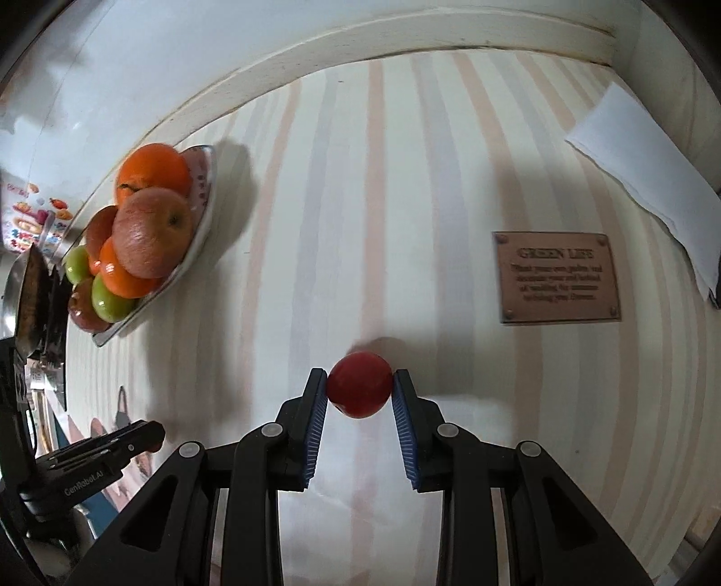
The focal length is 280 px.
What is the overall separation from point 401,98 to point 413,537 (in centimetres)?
28.9

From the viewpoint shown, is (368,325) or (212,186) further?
(212,186)

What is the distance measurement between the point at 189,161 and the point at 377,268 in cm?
22.0

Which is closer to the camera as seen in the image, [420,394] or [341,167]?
[420,394]

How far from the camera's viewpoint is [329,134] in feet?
0.59

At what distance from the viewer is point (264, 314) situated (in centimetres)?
16.6

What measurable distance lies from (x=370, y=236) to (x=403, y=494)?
141mm

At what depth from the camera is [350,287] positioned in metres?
0.15

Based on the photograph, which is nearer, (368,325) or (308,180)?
(368,325)

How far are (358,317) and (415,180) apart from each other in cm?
8.6

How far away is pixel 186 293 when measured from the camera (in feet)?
0.65

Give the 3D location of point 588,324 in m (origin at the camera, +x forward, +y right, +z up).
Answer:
(0.105, 0.116, -0.009)

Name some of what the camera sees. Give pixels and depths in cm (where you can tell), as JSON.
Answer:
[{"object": "white folded paper", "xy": [649, 176]}, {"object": "brown plaque", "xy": [557, 277], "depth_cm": 11.5}]

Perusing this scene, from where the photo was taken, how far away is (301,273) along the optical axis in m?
0.16

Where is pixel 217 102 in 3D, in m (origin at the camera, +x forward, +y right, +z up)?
(0.228, -0.164, 0.236)

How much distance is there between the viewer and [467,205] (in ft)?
0.45

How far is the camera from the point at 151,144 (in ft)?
0.52

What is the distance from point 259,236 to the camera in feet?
0.59
